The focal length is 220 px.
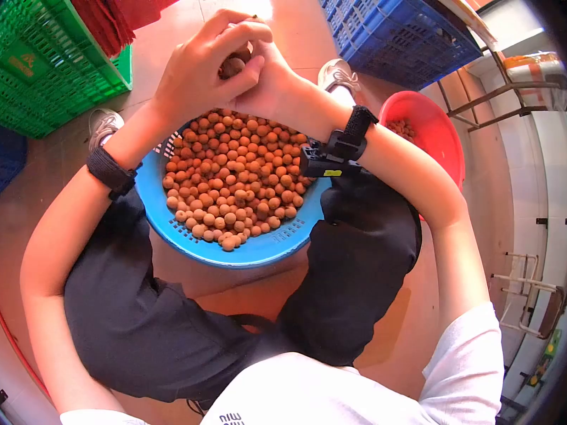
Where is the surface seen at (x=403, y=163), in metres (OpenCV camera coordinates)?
(0.119, -0.047, 0.187)

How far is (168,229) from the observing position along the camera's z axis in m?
0.330

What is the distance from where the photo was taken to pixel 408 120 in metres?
0.564

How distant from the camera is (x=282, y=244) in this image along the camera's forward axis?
381 mm

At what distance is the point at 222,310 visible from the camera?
44.7cm

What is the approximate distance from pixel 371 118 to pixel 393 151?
0.130ft

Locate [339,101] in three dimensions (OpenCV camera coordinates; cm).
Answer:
(12.5, -23.5, 41.3)

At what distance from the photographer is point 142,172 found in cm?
31.7

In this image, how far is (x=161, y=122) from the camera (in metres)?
0.164

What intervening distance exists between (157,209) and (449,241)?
16.70 inches

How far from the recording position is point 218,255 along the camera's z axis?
0.355m

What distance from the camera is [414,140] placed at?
1.902 feet

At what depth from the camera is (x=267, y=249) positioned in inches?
14.82

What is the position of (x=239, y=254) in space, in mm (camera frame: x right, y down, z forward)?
(-75, 73, 364)
